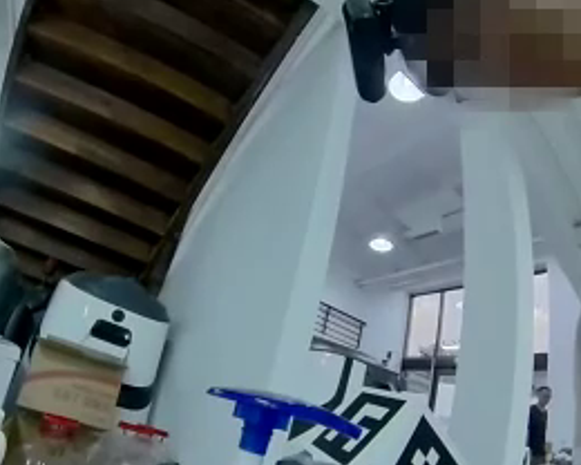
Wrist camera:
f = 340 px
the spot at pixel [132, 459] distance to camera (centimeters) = 80.0
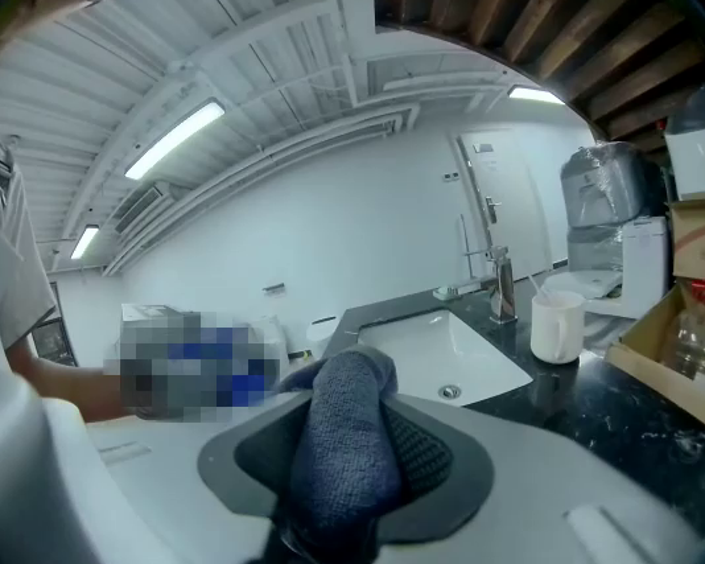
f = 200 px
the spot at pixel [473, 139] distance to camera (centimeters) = 209.3
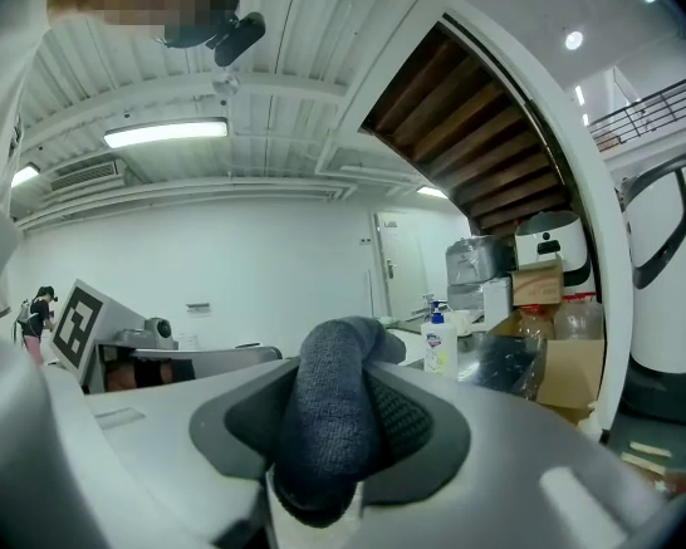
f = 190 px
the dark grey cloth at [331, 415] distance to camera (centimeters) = 6.5
